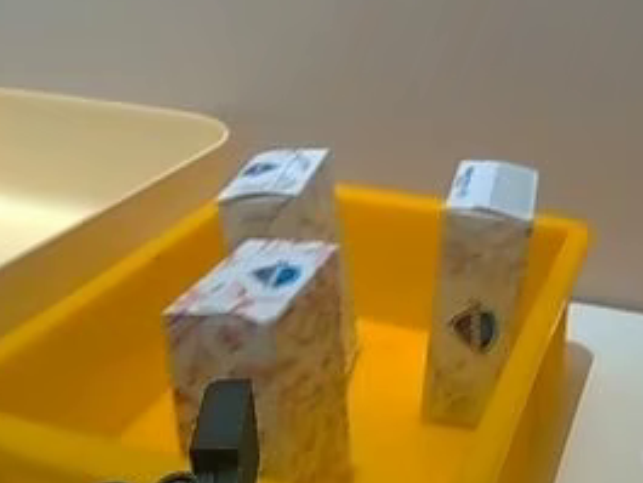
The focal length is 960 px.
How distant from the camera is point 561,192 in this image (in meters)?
0.508

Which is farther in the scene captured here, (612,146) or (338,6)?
(338,6)

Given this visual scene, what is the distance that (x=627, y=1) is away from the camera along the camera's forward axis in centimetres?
45.8

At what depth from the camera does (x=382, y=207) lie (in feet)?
1.550

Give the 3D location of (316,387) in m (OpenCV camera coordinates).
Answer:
(-0.001, 0.049, 0.322)

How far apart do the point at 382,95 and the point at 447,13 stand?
0.198 ft

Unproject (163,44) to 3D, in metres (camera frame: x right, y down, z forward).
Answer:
(-0.093, -0.118, 0.575)

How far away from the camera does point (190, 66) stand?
0.574 m

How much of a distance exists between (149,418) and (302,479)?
117 millimetres

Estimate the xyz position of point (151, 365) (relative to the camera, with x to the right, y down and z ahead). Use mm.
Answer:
(-72, 53, 418)

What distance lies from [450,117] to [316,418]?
242 mm

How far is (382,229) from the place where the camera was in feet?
1.562

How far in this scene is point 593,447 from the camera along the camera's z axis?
39.9cm

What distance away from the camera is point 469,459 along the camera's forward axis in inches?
10.69

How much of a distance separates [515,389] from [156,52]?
1.165 feet

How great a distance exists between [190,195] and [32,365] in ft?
0.579

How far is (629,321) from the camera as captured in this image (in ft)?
1.644

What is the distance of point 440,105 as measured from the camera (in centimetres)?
51.7

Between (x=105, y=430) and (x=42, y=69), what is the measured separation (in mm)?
307
